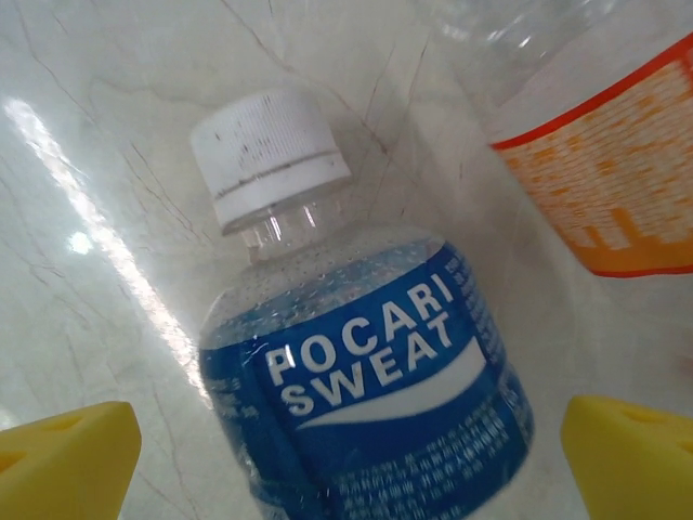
Is the orange-labelled bottle at pixel column 606, row 163 located at the right of the gripper, in this picture? Reply YES or NO. -> YES
how far do my fingers have to go to hit the white cap, each way
Measure in centimeters. -> 1.5 left / 5.4 up / 1.3 forward
What translation, sideways and vertical only, points the jaws at the blue-labelled Pocari Sweat bottle at pixel column 368, row 369? Measure in centimeters. -> 0.3 right / 2.6 up
What forward distance along the approach axis separates the fingertips from the orange-labelled bottle at pixel column 606, row 163? Measure in centimeters. Leave out the unit. -> 1.0
on the wrist cam picture how far up or down is the orange-labelled bottle at pixel column 606, row 163 from where the fingers aim
Measure in centimeters. -> 5.4 up
